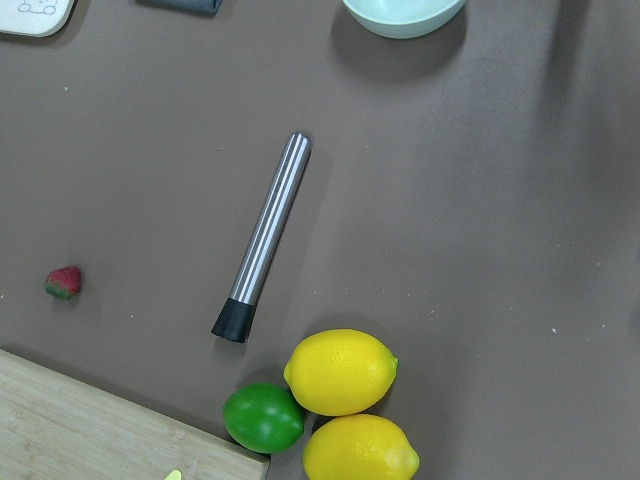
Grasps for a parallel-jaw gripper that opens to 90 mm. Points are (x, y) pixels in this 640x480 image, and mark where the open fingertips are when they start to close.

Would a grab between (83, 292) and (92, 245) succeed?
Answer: No

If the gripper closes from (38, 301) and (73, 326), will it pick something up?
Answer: No

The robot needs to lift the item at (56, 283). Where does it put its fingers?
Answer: [[63, 317], [80, 249]]

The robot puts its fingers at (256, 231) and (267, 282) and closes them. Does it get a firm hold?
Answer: No

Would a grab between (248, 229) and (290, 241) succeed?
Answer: Yes

